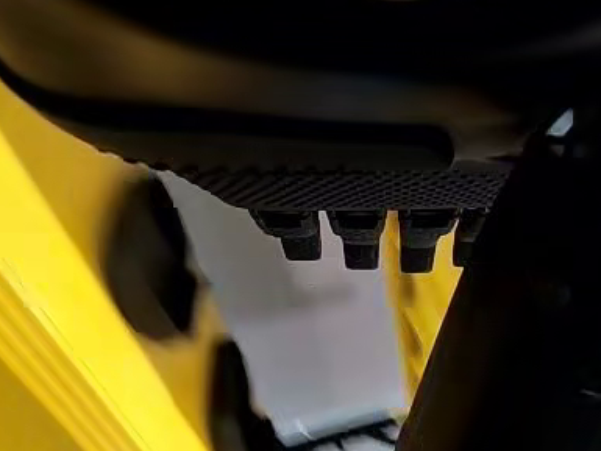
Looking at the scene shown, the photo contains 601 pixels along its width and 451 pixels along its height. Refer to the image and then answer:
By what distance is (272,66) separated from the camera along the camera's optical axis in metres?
0.058

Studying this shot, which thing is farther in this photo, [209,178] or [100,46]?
[209,178]

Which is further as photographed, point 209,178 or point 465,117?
point 209,178

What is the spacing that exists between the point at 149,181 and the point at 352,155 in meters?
0.665

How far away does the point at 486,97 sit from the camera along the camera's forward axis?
0.055 meters

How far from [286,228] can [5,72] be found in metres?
0.139

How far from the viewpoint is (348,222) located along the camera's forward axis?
0.574 feet

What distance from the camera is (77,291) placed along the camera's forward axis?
1.726 ft

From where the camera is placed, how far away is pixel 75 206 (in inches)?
21.58

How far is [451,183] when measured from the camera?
7.9cm

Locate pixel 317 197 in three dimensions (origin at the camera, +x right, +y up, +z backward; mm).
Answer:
(3, 5, -91)

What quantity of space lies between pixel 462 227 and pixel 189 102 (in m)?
0.125

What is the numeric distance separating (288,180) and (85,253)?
516 mm

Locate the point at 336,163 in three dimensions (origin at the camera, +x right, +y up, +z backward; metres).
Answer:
(0.005, 0.008, -0.067)

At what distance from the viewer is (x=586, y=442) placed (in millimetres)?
50

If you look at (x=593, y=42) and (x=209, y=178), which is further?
(x=209, y=178)

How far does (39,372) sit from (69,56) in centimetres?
53.5

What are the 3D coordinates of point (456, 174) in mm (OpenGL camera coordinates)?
(25, 9, -77)

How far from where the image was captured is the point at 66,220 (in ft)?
1.740

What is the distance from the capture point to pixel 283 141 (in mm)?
65
